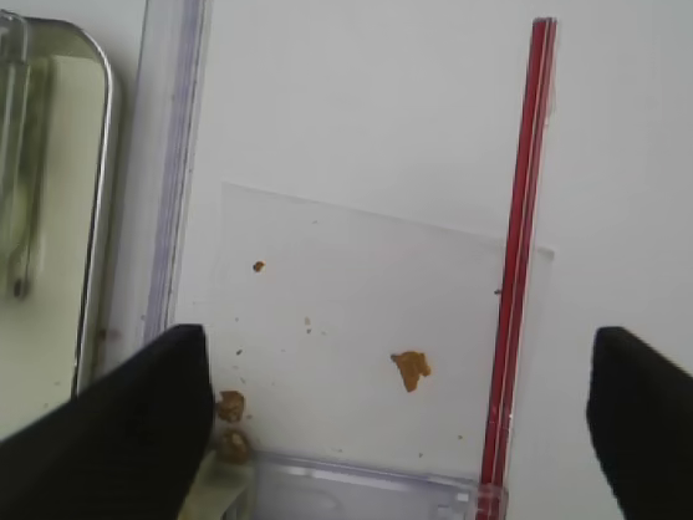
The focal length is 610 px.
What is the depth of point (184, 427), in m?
0.106
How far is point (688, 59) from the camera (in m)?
0.272
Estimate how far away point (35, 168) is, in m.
0.284
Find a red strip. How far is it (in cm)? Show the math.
Position in the image: (543, 34)
Edges: (491, 485), (544, 19)
Size in pixels = √((544 - 491)² + (485 - 19)²) = 469 px
True size ≈ 21.3 cm
Depth = focal length · true size / size in pixels = 610 · 21.3 / 469 = 27.7 cm
